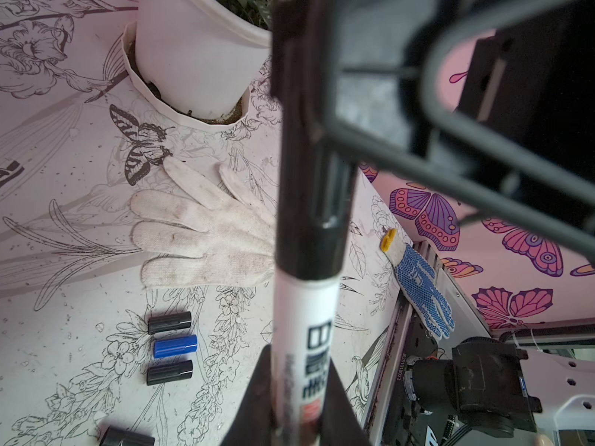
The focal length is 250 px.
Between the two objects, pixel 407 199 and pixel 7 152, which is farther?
pixel 407 199

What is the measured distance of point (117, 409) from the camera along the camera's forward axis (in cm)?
19.1

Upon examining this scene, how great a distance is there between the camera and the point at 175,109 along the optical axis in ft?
1.002

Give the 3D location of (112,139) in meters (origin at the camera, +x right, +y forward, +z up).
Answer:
(-0.191, 0.255, 0.080)

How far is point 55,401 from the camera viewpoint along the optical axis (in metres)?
0.173

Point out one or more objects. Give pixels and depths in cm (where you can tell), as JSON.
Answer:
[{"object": "blue cap", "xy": [174, 346], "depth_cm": 21.7}, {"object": "black cap", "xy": [310, 216]}, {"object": "white plant pot", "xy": [198, 58], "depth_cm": 25.0}]

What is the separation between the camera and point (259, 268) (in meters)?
0.299

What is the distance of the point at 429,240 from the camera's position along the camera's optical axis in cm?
58.6

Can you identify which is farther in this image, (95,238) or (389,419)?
(389,419)

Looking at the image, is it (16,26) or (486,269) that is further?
(486,269)

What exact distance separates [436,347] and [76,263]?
0.527 metres

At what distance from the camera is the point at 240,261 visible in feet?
0.948

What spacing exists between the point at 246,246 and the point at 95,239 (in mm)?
142

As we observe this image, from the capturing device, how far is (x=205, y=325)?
24.8 cm

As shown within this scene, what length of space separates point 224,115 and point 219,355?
0.285 meters

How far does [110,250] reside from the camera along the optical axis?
0.222m

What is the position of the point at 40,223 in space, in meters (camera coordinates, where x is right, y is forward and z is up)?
(-0.207, 0.200, 0.000)

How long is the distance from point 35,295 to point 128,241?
6.9cm
